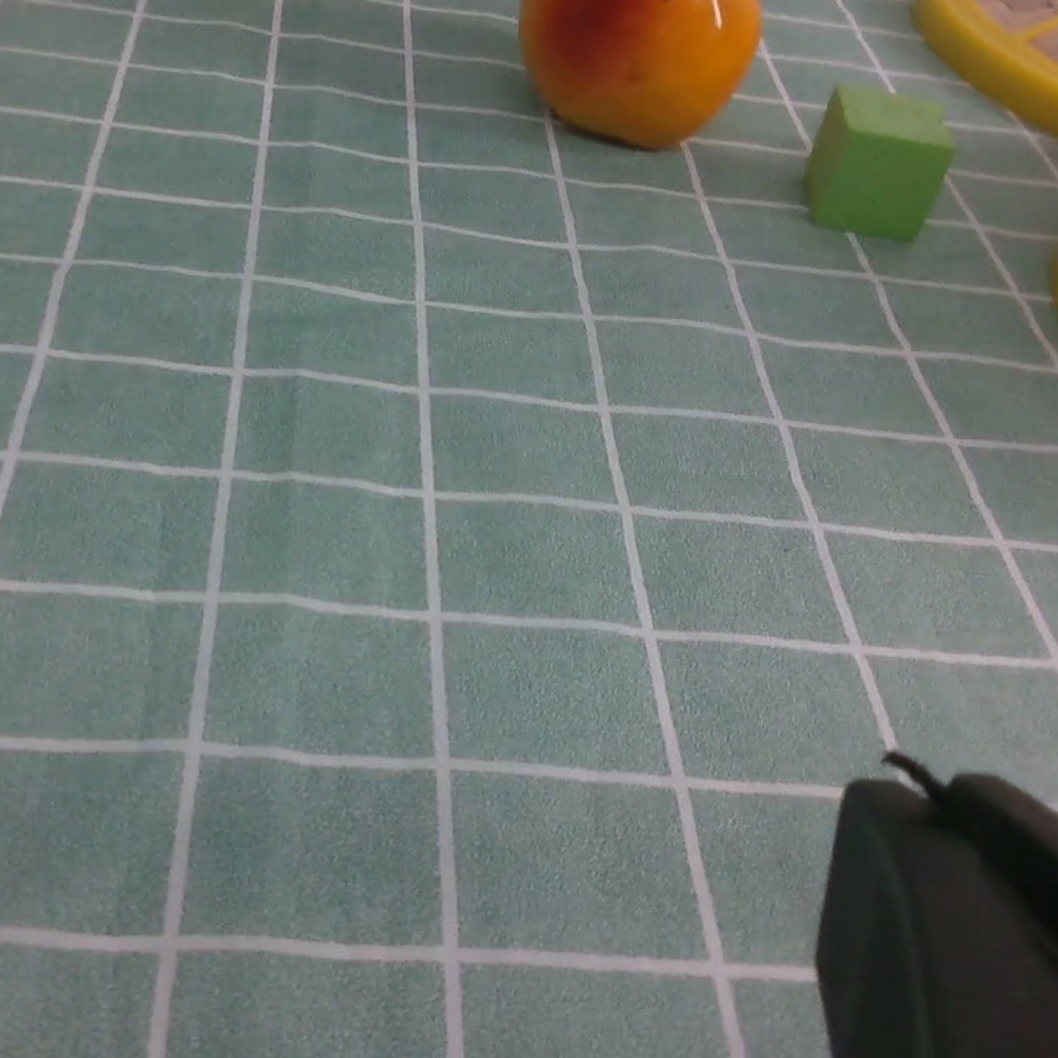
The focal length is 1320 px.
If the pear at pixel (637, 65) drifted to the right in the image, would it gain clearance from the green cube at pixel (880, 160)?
no
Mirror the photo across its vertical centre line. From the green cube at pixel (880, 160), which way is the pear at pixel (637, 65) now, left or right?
right
